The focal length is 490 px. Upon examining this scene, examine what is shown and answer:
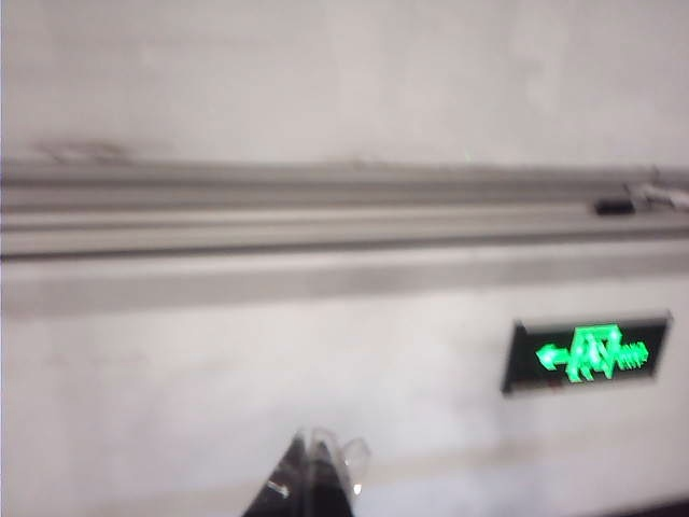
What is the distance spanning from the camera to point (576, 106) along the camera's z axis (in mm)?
451

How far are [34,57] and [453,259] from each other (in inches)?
14.45

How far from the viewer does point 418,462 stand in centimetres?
57.5

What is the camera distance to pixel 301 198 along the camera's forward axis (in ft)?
1.35

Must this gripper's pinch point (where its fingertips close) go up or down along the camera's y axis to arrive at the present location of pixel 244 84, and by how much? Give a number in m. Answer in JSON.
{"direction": "up", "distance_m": 0.169}

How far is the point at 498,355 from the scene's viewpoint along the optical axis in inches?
21.28

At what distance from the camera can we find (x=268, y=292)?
0.43 metres

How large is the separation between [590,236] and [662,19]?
20.3 centimetres

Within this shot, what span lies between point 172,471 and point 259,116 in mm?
349

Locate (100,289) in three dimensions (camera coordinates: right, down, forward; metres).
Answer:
(-0.202, 0.023, 0.393)

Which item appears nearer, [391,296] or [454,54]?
[454,54]

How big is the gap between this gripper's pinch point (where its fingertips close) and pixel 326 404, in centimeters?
42.4

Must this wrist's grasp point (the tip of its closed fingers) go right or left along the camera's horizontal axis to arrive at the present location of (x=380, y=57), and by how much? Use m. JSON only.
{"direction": "right", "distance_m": 0.030}

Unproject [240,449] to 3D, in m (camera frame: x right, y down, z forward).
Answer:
(-0.114, 0.191, 0.493)

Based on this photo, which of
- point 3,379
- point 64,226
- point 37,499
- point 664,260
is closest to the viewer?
point 64,226

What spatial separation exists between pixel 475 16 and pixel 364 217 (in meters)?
0.18

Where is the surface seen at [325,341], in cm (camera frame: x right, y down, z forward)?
(-2.7, 7.9, 47.2)

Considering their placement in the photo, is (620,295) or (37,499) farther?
(620,295)

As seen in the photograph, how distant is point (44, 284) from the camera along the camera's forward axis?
1.245 feet

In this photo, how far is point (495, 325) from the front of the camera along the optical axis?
52.0cm

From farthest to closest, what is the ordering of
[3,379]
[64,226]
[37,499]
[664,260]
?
[664,260] → [37,499] → [3,379] → [64,226]

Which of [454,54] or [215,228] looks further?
[454,54]

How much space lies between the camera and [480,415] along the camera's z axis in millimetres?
572

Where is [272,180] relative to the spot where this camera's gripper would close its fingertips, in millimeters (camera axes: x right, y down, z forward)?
(-57, -103, 307)

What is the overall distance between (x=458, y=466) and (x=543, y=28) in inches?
19.09

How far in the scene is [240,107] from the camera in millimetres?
374

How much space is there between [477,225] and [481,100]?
11.5cm
